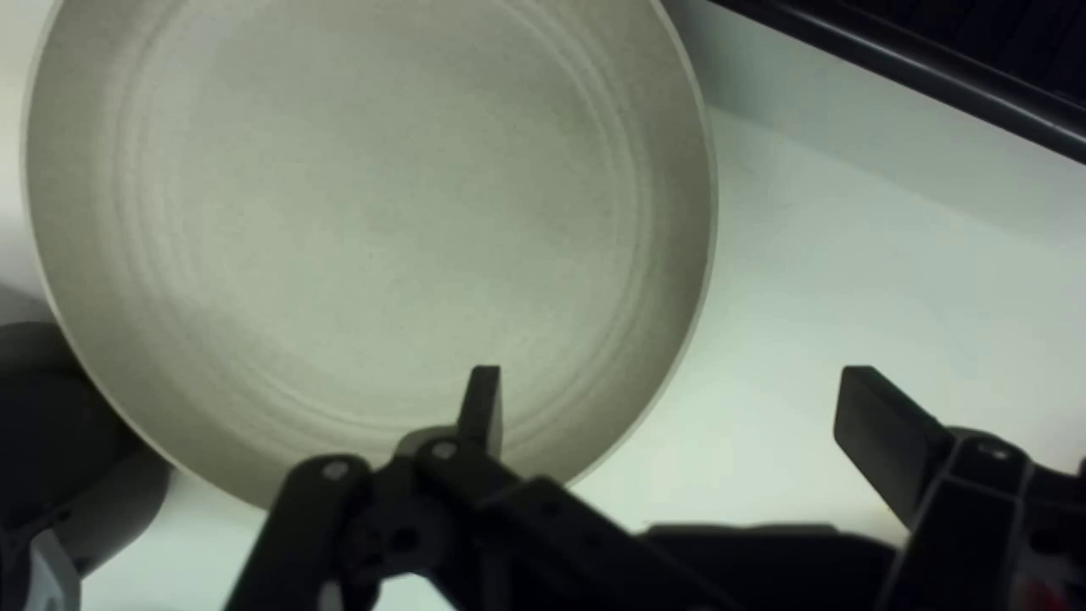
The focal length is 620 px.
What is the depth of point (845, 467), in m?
0.268
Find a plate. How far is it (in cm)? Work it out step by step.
Position in the image: (371, 196)
Opposite edges: (38, 253), (710, 253)
Apparent size = 710 - 38 = 672 px
True size: about 24.8 cm
Distance = focal length * true size / apparent size = 620 * 24.8 / 672 = 22.9 cm
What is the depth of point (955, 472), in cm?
10.3
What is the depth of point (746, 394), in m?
0.263
